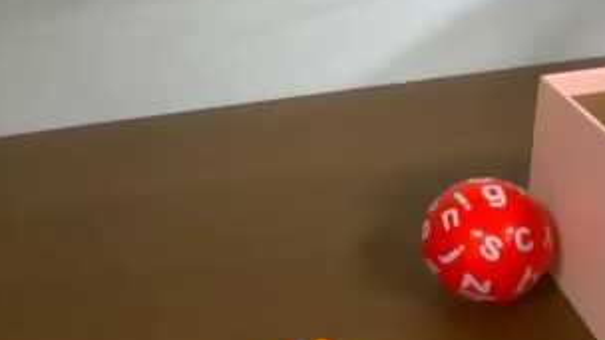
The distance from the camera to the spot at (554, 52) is 0.639 metres.
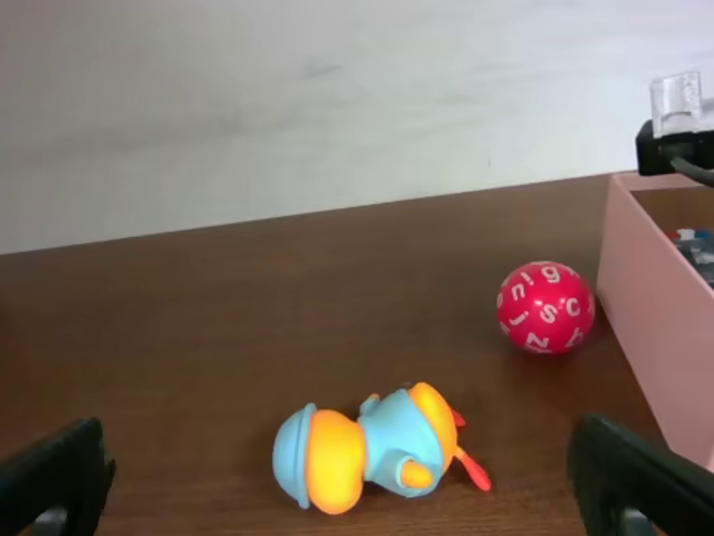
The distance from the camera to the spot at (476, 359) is 0.353 metres.
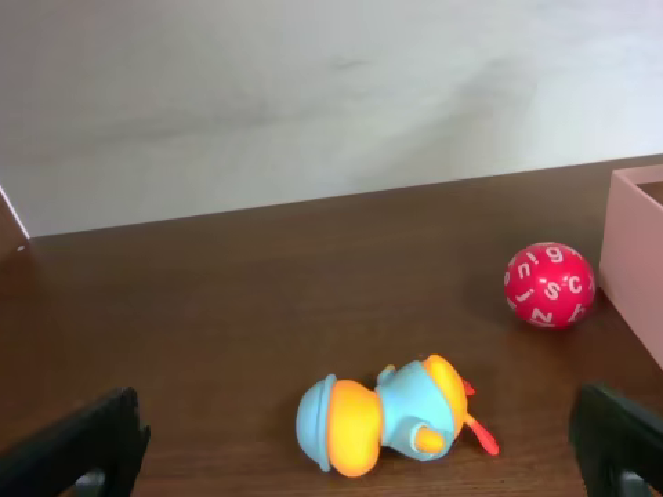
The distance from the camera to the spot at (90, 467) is 0.080 metres.
